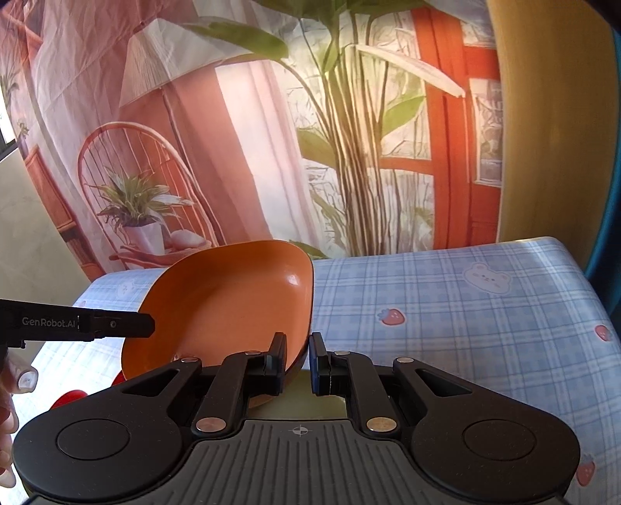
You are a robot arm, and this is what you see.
**Question:** How far back from the lens is the surface at (196,231)?
**Answer:** 57.9cm

**Question:** What's the straight distance from the bowl at (229,303) over to the surface at (405,271)?
**Answer:** 24.4cm

**Question:** what depth is the surface at (367,178) at
**Answer:** 40.4cm

**Question:** Am I right that the surface at (458,342) is closer to the camera than the bowl at (229,303), or not? Reply YES or NO.
**Answer:** NO

**Question:** Figure out the depth difference between the surface at (184,200) and the closer surface at (316,181)
**Answer:** 9.3cm

**Question:** How far away does the surface at (449,282) sit from the point where this was shot?
**Answer:** 32.5cm

